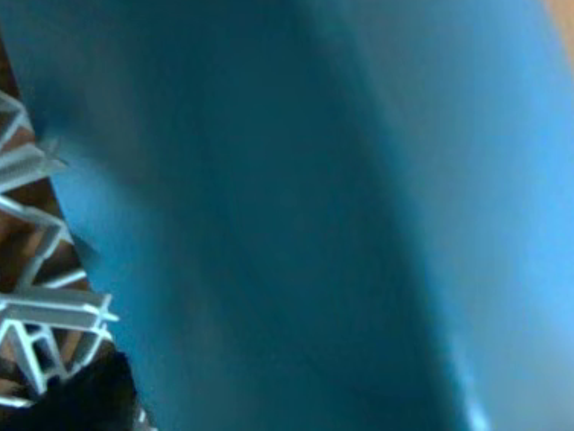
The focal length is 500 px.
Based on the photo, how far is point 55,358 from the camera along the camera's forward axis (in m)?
0.22

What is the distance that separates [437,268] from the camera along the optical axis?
0.05m

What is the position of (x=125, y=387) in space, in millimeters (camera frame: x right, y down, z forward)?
(-31, 33, 97)

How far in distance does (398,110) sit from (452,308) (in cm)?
2.0

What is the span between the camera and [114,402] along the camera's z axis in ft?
0.30

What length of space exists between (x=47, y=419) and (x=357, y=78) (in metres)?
0.07

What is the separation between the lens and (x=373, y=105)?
0.05 m

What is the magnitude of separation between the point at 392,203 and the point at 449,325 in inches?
0.53

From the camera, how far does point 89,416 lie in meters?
0.08

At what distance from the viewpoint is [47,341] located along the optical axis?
222mm

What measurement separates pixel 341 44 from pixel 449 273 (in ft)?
0.08

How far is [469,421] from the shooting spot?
0.05m

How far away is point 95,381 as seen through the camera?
8.6 cm

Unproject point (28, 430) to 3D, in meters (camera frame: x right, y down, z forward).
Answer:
(-0.035, 0.029, 0.070)

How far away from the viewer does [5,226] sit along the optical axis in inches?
8.39

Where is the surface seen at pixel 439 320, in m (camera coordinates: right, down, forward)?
(0.015, 0.010, 0.048)
